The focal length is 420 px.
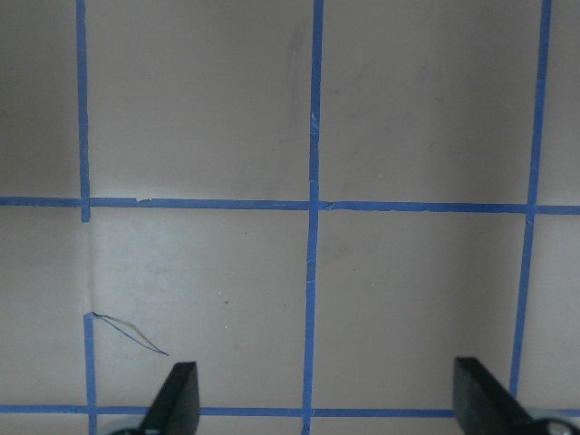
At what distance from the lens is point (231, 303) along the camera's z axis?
1.546 ft

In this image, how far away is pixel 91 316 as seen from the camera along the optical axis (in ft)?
1.54

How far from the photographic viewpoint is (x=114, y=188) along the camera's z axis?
1.486 feet

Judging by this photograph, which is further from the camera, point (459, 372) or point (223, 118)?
point (223, 118)

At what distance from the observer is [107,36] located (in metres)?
0.43

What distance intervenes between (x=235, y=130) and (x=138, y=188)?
0.12m

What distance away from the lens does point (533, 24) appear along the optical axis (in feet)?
1.44

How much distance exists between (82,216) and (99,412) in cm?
22.8

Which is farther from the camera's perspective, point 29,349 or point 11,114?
point 29,349

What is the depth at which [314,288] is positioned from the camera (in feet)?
1.54

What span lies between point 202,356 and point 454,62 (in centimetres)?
42.3

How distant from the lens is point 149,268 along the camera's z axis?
18.29 inches

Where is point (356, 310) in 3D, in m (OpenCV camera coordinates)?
(0.073, 0.105, 0.475)

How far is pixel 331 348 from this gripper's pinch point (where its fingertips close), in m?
0.33

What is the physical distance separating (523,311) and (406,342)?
0.14 m

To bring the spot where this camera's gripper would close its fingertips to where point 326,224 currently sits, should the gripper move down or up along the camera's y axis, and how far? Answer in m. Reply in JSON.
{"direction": "up", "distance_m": 0.050}

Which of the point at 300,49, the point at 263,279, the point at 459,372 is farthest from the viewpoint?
the point at 263,279

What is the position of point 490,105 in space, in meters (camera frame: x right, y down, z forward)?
(0.212, -0.120, 0.449)

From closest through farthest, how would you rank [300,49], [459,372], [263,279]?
[459,372] → [300,49] → [263,279]

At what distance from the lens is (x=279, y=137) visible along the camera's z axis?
0.45 meters

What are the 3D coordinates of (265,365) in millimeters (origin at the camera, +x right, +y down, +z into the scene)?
(-30, 169, 481)

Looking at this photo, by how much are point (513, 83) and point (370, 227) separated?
21.4 cm

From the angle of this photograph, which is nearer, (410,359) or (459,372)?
(459,372)

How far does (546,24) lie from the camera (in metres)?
0.44

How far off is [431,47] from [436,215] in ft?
0.58

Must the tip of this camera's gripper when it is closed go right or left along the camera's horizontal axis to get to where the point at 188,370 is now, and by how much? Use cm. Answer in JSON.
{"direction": "left", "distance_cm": 4.5}

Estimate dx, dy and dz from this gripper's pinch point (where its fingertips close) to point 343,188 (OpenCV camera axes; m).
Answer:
(0.044, -0.090, 0.297)
